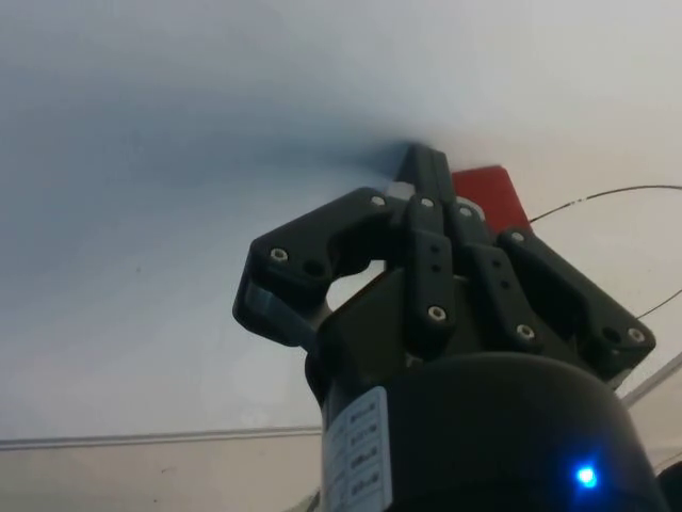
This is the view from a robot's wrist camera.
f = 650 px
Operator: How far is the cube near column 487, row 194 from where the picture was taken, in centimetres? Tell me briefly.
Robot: About 26.9 cm.
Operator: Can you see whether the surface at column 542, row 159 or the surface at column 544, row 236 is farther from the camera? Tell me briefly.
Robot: My answer is the surface at column 544, row 236.
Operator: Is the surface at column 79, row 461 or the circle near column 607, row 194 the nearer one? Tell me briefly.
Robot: It's the circle near column 607, row 194.
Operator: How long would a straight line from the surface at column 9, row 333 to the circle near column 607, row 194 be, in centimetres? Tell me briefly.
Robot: Somewhere around 29.8 cm.
